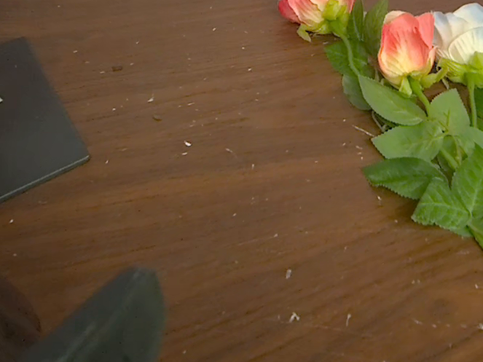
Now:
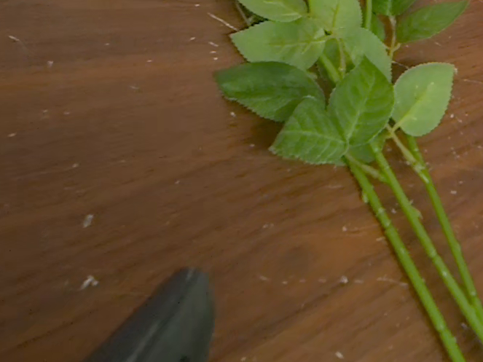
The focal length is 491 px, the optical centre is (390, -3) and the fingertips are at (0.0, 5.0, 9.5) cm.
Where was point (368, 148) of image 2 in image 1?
out of view
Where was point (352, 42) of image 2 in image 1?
[464, 138]
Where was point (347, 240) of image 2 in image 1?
[480, 295]
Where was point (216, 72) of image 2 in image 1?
[363, 168]
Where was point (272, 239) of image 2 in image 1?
[420, 292]
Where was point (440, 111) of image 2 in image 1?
out of view
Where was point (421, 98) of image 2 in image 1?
out of view
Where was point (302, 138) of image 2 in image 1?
[435, 208]
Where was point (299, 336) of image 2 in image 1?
out of view
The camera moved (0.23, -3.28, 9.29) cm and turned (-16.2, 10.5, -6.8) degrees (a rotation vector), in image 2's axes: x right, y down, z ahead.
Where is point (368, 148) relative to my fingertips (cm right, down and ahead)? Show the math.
Match in image 1: out of view, so can't triangulate
Depth ≈ 27.5 cm
Right of the camera ≈ -1.2 cm
Down from the camera ≈ 7.9 cm
Offset = (right, down, depth) - fingertips = (-1.2, 7.9, 27.5) - (0.0, 5.0, 9.5) = (-1.2, 2.9, 18.0) cm
If I closed now, would that point be between the fingertips? no
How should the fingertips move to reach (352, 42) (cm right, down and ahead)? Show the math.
Match in image 1: (464, 138)
Lens distortion: small, but non-square pixels can throw off triangulation
Depth ≈ 30.3 cm
Right of the camera ≈ -2.3 cm
Down from the camera ≈ 2.6 cm
Offset = (right, down, depth) - fingertips = (-2.3, 2.6, 30.3) - (0.0, 5.0, 9.5) = (-2.3, -2.4, 20.8) cm
If I closed now, would that point be between the fingertips? no
